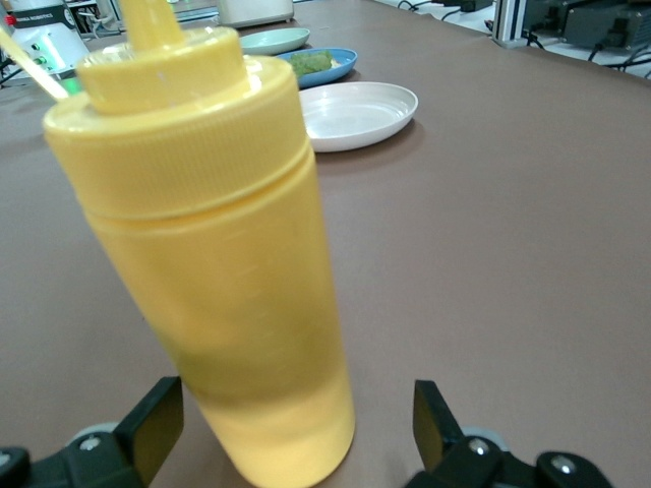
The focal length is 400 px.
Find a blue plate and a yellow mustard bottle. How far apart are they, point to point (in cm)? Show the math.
Blue plate: pixel (327, 76), depth: about 64.4 cm
Yellow mustard bottle: pixel (184, 153), depth: about 7.6 cm
Gap across the image: about 26.1 cm
Depth gap = 64.4 - 7.6 = 56.8 cm
Total distance = sqrt(gap across the image^2 + depth gap^2) = sqrt(26.1^2 + 56.8^2) = 62.5 cm
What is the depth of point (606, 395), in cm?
18.5
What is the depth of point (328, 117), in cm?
51.5
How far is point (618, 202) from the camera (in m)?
0.301
